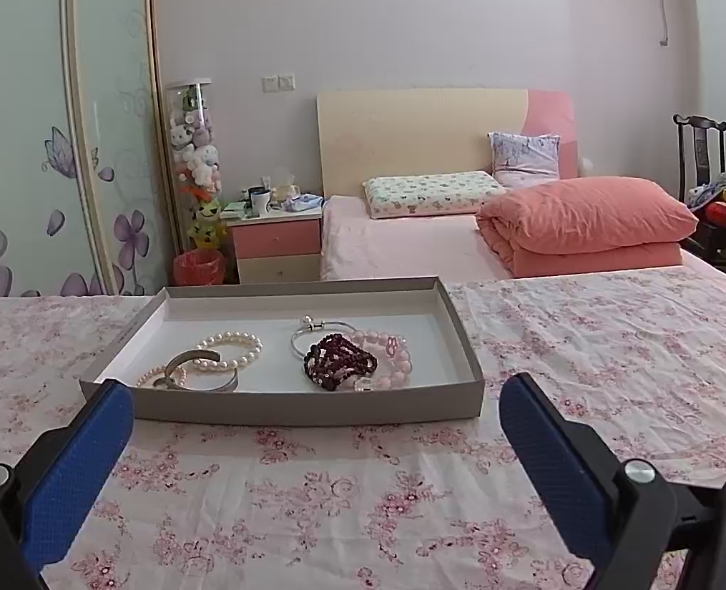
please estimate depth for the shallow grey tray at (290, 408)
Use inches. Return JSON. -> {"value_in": 12.2}
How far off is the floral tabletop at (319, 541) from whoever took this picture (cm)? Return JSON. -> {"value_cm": 22.7}
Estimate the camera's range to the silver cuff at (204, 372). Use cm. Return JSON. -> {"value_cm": 38.8}
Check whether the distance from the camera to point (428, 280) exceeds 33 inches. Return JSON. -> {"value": false}
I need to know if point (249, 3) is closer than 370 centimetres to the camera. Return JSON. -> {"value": true}
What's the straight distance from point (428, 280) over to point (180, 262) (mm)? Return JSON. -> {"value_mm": 1879}
